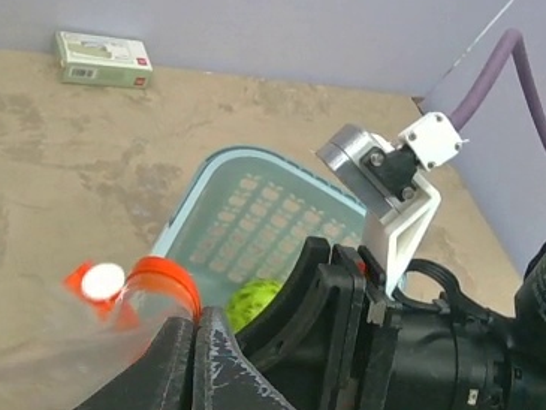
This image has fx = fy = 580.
Estimate how far from the lens the point at [434, 90] is. I need it in millimeters. Format: JSON Answer: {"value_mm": 1077}
Tell me how far it is between the point at [258, 112] and the point at [349, 288]. I need it in millimeters. Format: JSON Answer: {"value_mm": 617}
Estimate the distance between the camera and the point at [258, 112]. I need it in millimeters. Format: JSON Answer: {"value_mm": 830}
Depth to the point at [392, 39], please. I need it in millimeters. Format: JSON Answer: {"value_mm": 932}
The point at [401, 189] closer than 500mm to the lens? Format: JSON Answer: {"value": true}
What's the distance to the point at [545, 322] from the camera position? I need it in millimeters. Format: JSON Answer: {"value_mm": 242}
